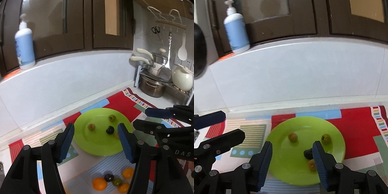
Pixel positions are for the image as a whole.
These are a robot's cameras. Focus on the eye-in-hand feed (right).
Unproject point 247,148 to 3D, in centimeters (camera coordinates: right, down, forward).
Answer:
(-13.5, 15.4, 31.4)

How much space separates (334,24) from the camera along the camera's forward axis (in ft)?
0.988

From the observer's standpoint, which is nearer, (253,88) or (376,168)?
(376,168)

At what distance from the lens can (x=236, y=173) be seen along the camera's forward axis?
0.060 m

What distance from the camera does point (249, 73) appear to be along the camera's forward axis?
0.340m

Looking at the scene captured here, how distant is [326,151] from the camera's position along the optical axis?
26.8 centimetres

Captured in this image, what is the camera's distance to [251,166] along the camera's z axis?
0.237 ft

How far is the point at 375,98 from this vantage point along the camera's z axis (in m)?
0.356

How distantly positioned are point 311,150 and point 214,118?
21.9 cm

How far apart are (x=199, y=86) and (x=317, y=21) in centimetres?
49.1

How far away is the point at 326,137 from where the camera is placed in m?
0.280

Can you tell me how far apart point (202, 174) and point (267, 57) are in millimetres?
310

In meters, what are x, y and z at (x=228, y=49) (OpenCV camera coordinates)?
(-0.224, -0.179, 0.357)

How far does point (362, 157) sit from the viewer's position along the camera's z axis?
234 millimetres

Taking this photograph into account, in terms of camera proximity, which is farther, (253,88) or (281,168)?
(253,88)

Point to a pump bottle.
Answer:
[235,33]

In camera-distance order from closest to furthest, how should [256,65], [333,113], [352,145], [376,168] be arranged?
[376,168] < [352,145] < [256,65] < [333,113]

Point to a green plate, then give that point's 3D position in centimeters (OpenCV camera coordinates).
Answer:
(290, 165), at (-0.1, 16.8, 24.9)

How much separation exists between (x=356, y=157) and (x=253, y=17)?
520mm
